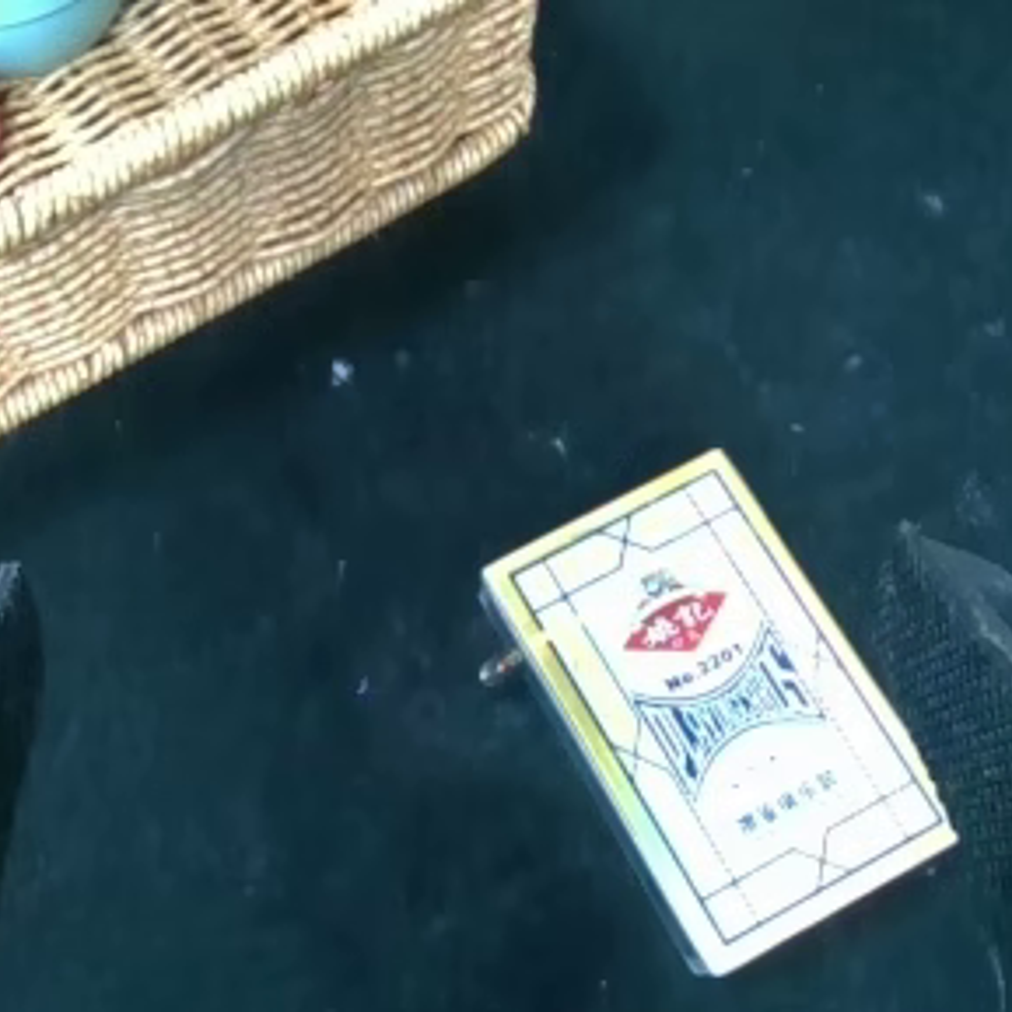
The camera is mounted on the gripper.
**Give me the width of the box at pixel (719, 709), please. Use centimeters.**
6.1

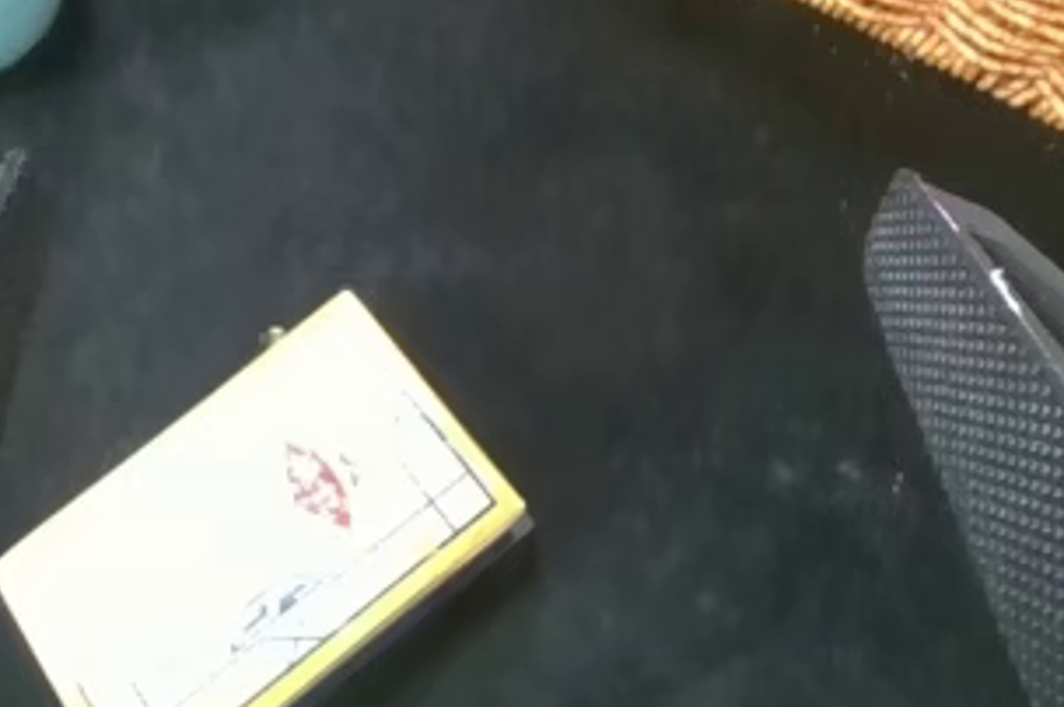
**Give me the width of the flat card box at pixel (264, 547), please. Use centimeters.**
6.2

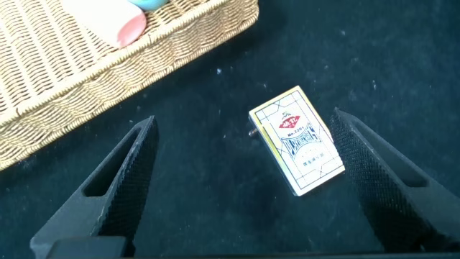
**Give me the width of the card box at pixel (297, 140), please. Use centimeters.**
6.1

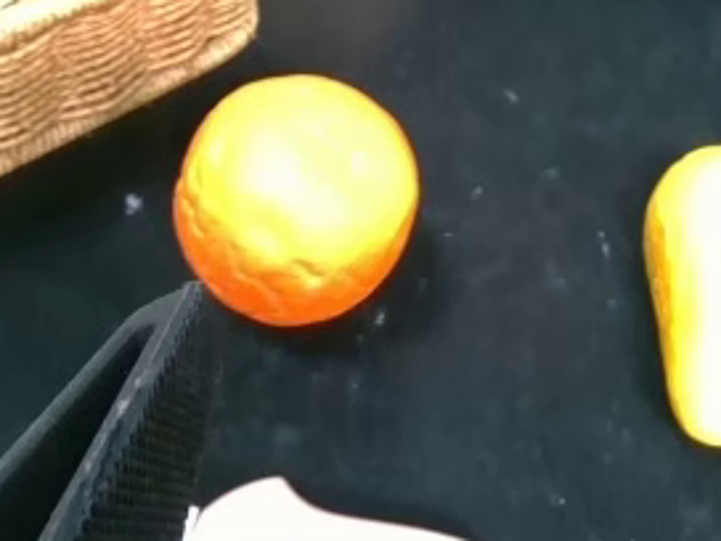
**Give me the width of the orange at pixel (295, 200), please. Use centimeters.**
6.7

